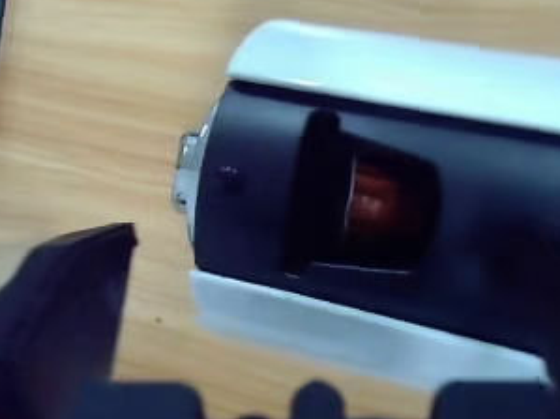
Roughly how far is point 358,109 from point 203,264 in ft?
0.183

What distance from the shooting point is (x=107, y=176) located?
39.7 centimetres

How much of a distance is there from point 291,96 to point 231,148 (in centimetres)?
2.0

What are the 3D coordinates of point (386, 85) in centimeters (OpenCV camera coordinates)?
(2.6, -3.0, 13.4)

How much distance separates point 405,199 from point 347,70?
3.5cm

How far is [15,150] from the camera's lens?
1.365ft

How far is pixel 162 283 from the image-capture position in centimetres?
38.5

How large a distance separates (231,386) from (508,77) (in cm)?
29.7

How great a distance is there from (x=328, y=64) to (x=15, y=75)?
1.132 feet

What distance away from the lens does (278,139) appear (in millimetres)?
136

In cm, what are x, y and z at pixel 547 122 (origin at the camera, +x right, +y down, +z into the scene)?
(5.9, -1.9, 12.1)

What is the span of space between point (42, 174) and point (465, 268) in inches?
14.07

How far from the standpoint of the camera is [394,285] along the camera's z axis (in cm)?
13.0

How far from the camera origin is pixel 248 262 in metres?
0.140

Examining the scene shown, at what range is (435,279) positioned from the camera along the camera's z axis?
0.127 m

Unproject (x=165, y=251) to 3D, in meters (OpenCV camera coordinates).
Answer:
(-0.078, 0.029, 0.384)

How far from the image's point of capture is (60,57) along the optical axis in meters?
0.407

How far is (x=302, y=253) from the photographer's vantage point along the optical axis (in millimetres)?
139
